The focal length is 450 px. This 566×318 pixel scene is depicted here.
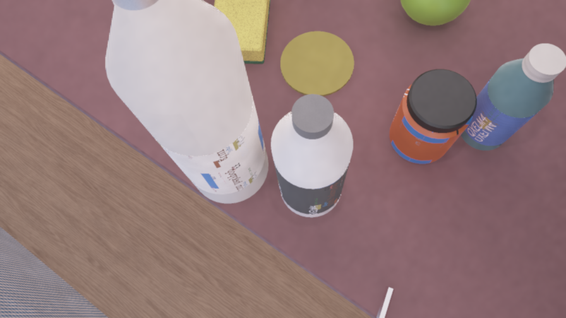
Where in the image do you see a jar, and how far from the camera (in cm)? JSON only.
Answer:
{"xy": [432, 115], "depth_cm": 41.2}

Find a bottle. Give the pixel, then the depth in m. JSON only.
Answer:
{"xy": [514, 96], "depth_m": 0.402}

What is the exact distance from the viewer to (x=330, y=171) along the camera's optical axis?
0.357 m

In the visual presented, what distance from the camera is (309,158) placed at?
13.55 inches

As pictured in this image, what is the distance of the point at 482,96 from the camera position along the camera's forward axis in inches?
17.49

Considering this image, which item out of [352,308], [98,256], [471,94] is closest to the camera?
[471,94]

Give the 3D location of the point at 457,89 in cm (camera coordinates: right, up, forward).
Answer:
(16.3, 6.5, 42.0)

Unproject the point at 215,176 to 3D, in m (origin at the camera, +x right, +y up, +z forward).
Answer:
(-0.060, -0.016, 0.403)

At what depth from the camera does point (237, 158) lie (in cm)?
38.5

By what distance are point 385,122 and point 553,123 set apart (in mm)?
188

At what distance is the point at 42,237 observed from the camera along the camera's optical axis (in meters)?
1.318

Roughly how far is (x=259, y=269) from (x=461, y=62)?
878 mm

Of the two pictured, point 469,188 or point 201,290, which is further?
point 201,290

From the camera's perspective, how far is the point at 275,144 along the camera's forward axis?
0.367 metres

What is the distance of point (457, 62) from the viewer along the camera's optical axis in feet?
1.776

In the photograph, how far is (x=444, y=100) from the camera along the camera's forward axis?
0.417 metres

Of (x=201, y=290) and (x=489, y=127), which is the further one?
(x=201, y=290)

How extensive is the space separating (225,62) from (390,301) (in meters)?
0.302

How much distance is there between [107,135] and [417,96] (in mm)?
1206

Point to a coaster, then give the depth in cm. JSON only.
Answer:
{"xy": [317, 64], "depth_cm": 54.6}
